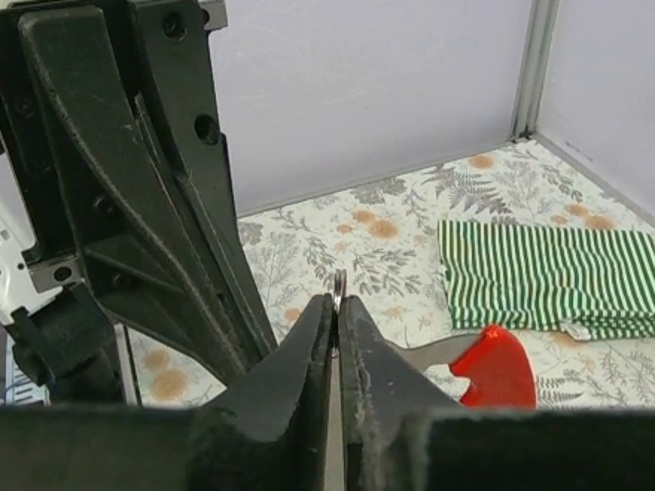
farther one between pixel (32, 121) and pixel (425, 118)	pixel (425, 118)
straight-line distance pixel (582, 64) to pixel (142, 307)	870 mm
depth reading for pixel (82, 270)	202 mm
3D distance between pixel (425, 118) and pixel (32, 121)	841 mm
camera range to pixel (596, 3)	820 mm
depth difference (pixel (328, 30) farther than pixel (142, 307))	604 mm
